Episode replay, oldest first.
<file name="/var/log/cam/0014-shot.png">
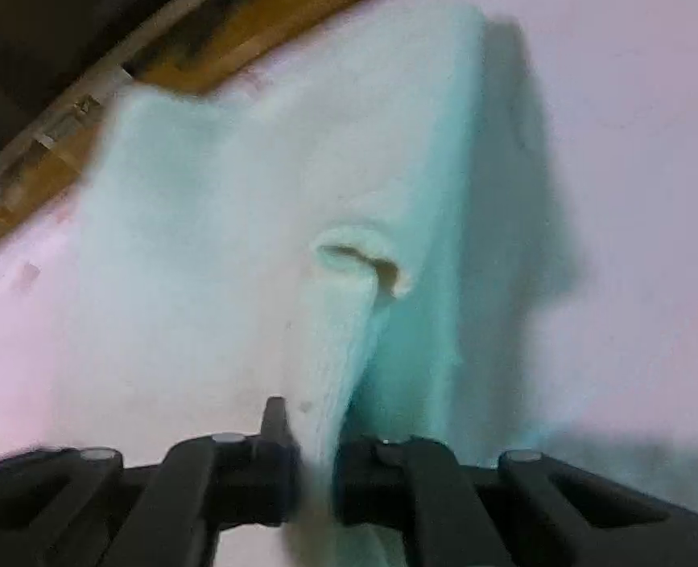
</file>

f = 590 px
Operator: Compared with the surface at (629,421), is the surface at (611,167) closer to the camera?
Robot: nope
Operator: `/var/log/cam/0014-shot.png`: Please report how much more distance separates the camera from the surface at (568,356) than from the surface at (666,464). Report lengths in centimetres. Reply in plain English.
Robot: The gap is 3.1 cm.
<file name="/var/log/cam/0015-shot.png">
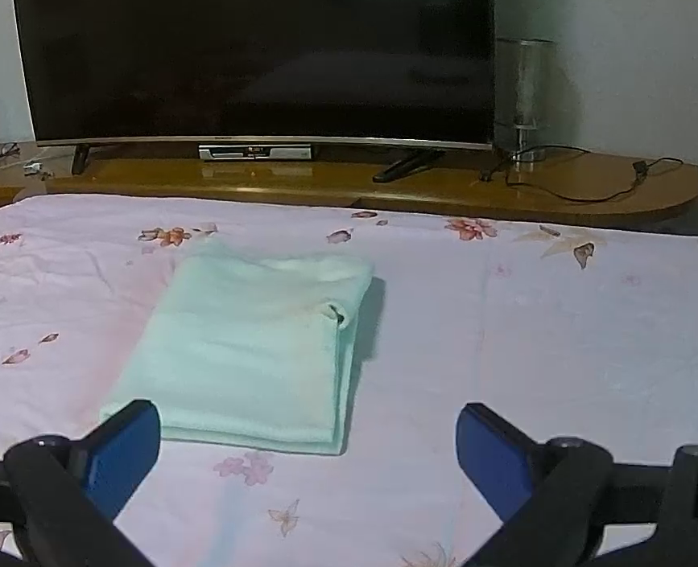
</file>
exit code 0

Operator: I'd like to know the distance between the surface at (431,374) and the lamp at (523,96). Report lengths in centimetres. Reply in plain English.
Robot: roughly 93.5 cm
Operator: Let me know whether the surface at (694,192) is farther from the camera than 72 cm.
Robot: yep
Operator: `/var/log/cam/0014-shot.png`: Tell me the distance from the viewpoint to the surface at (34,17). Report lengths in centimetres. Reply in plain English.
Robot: About 83.8 cm.
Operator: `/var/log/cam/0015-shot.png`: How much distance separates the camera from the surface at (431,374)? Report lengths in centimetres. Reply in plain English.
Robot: 48.2 cm or so.
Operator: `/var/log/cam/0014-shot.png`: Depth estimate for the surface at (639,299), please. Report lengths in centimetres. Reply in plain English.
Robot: 14.7 cm, roughly.
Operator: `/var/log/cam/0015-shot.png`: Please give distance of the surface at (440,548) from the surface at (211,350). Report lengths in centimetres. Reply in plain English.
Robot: About 23.5 cm, straight-line.
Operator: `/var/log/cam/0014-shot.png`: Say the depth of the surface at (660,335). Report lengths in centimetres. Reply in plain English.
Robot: Depth: 13.9 cm.
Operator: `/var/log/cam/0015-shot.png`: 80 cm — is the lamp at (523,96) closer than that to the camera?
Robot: nope
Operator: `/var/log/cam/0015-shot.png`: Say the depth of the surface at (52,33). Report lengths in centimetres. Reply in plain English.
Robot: Estimated at 127.5 cm.
